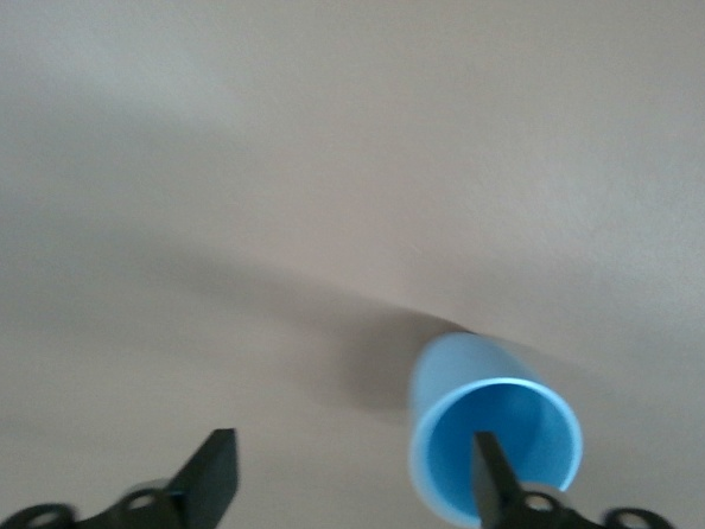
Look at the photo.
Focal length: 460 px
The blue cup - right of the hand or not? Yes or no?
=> yes
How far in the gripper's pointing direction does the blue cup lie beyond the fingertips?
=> approx. 1.0in
